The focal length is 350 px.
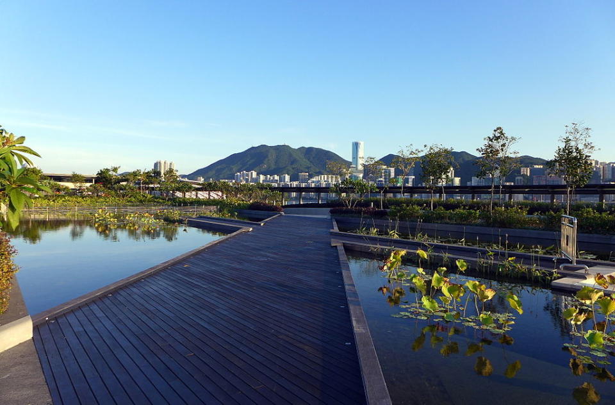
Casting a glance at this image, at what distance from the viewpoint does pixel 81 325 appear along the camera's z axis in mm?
5926

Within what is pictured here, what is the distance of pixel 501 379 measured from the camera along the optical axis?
4.91m

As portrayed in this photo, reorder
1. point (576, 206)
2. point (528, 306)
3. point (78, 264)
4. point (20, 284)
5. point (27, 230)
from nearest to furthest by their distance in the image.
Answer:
point (528, 306) < point (20, 284) < point (78, 264) < point (27, 230) < point (576, 206)

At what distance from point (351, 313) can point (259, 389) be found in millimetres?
2599

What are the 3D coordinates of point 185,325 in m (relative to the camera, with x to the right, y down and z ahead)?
(-2.08, 2.09, 6.00)

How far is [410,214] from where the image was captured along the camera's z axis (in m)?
22.3

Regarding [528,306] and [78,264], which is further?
[78,264]

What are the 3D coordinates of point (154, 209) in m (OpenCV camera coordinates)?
(-15.76, 0.76, 36.28)

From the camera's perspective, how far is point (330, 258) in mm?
11805

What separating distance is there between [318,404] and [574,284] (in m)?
8.38

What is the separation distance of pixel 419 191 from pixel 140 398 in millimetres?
45412

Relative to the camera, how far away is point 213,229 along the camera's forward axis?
2425 cm

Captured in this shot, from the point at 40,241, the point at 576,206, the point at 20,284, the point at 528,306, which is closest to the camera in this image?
the point at 528,306

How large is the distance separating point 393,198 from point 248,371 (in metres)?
34.2

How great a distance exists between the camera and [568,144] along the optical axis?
67.2ft

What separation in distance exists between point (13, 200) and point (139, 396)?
250cm

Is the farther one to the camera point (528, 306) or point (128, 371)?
point (528, 306)

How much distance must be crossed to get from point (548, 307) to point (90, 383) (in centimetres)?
884

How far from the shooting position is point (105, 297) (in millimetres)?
7480

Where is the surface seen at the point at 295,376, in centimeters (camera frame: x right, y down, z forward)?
(-15, 216, 437)

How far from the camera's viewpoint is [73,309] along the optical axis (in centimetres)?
671

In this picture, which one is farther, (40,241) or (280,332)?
(40,241)

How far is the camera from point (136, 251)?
15000 millimetres
